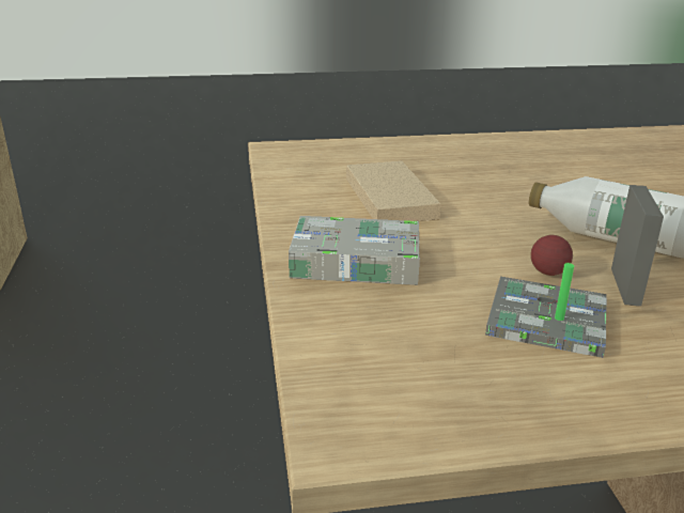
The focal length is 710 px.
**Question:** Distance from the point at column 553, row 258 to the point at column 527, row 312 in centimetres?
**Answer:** 8.9

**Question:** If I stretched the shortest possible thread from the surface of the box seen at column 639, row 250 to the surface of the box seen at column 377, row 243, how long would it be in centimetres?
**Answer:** 20.3

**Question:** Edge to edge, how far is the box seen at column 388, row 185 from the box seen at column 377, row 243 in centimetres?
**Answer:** 5.0

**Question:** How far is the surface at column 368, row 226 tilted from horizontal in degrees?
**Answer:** 0

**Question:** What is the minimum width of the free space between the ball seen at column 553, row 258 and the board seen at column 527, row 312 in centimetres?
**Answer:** 2.5

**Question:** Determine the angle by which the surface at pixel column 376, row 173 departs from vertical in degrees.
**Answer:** 90

